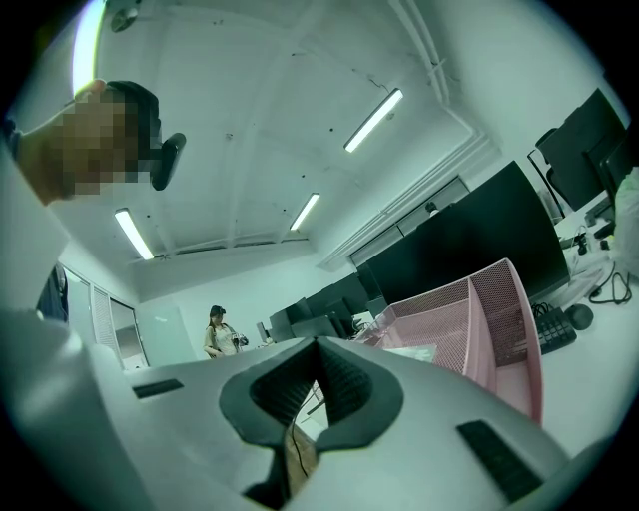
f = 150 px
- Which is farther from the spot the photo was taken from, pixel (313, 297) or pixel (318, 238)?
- pixel (318, 238)
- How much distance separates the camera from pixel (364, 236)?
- 11.5 feet
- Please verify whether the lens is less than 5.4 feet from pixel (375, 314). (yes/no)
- yes
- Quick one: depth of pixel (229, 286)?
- 9.9 feet
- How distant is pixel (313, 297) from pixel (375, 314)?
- 2.4 feet
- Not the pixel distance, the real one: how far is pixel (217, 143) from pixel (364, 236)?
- 10.8 feet
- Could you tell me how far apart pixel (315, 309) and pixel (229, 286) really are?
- 8.5 feet
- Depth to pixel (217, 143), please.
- 4.8 feet
